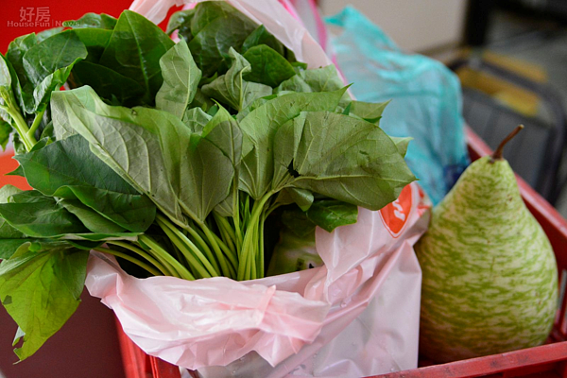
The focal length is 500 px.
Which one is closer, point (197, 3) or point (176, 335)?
point (176, 335)

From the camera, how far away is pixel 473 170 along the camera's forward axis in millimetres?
584

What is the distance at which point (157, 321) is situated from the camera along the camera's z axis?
1.42ft

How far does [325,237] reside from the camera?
0.49 m

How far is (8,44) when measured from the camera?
0.51 meters

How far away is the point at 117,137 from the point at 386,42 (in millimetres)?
868

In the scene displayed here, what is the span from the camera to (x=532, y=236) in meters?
0.59

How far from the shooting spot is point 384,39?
1104mm

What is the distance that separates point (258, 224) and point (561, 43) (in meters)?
2.80

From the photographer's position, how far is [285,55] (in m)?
0.59

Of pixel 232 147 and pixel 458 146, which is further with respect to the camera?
pixel 458 146

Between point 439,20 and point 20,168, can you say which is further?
point 439,20

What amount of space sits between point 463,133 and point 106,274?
754 mm

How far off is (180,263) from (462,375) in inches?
11.3

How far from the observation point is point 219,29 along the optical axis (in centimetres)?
55

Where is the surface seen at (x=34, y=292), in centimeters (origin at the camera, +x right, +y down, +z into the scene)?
(-22, 9, 44)

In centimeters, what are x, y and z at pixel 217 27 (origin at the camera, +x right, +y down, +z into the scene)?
(-7, -18, 55)

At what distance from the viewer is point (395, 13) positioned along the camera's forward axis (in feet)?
7.55

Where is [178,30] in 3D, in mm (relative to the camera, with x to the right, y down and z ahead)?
(-125, -188, 592)

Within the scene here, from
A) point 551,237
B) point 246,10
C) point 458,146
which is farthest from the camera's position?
point 458,146

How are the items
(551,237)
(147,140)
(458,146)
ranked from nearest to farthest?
(147,140)
(551,237)
(458,146)

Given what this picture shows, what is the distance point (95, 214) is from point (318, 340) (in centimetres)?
24

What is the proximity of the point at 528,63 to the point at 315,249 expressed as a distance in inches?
90.0
